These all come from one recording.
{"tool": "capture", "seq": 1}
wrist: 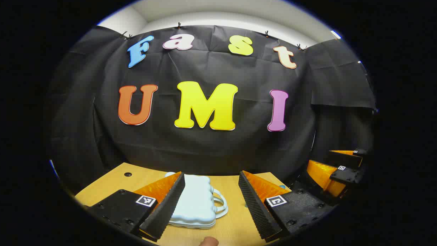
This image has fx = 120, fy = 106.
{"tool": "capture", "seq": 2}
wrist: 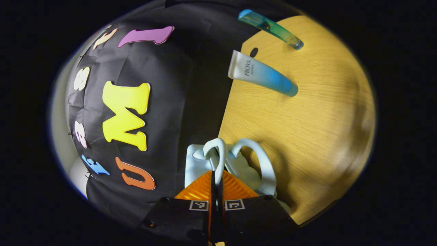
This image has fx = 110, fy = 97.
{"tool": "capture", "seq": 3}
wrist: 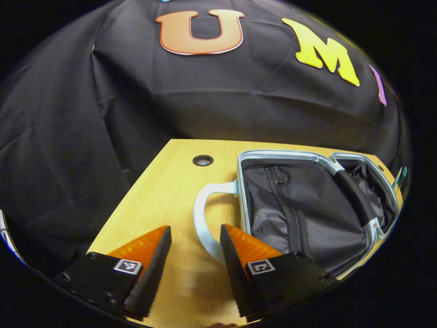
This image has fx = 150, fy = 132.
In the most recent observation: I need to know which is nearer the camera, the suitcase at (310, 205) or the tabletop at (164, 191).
The suitcase is nearer the lens.
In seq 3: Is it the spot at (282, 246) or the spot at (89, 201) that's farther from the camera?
It's the spot at (89, 201).
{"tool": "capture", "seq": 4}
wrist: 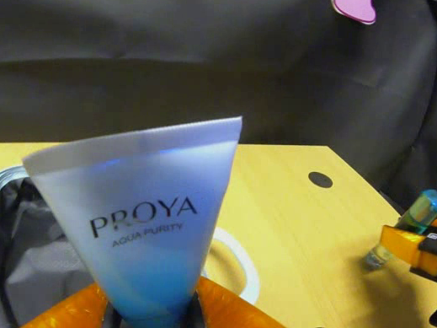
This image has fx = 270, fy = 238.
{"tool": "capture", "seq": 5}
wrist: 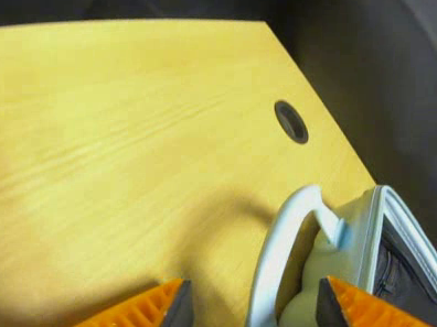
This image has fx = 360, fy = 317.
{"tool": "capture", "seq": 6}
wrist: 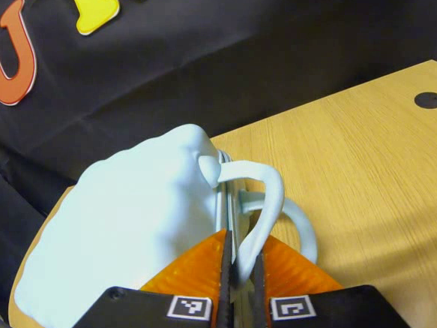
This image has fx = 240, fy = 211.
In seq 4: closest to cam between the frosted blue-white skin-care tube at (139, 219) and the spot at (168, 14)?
The frosted blue-white skin-care tube at (139, 219) is nearer.
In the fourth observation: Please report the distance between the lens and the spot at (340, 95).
It's 554mm away.
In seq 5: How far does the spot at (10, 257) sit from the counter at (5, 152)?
roughly 49mm
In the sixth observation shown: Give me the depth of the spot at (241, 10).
Close to 312mm.
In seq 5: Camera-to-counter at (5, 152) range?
Around 132mm.
